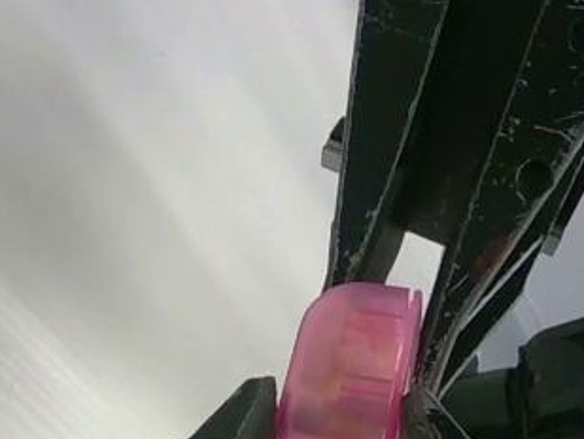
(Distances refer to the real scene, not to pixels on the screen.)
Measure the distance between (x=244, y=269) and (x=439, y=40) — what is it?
0.26m

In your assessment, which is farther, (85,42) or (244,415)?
(85,42)

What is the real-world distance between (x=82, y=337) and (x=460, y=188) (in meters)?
0.17

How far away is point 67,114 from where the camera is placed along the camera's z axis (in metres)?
0.33

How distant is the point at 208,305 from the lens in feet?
1.23

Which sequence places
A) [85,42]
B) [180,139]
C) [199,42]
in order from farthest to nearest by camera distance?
1. [199,42]
2. [180,139]
3. [85,42]

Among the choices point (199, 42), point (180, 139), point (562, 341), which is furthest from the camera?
point (562, 341)

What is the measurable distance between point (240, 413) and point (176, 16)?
13.16 inches

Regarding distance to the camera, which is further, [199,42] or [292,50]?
[292,50]

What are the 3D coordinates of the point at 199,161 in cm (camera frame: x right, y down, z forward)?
(-4.9, -2.9, 40.2)

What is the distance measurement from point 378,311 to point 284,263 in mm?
290

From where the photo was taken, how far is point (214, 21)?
1.488 feet

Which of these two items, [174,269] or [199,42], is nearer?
[174,269]

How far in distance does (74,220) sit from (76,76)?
0.07m

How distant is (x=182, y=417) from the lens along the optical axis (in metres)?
0.34

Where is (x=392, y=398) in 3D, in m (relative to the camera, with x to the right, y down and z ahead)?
(0.020, 0.035, 0.142)

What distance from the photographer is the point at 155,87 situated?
0.39 m

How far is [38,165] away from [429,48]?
0.633 feet

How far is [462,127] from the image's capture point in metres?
0.20

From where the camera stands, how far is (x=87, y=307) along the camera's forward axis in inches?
12.14

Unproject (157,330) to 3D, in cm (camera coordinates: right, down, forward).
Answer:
(-6.1, 5.1, 33.8)

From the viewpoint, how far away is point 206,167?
15.94 inches

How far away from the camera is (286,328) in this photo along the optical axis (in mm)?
427
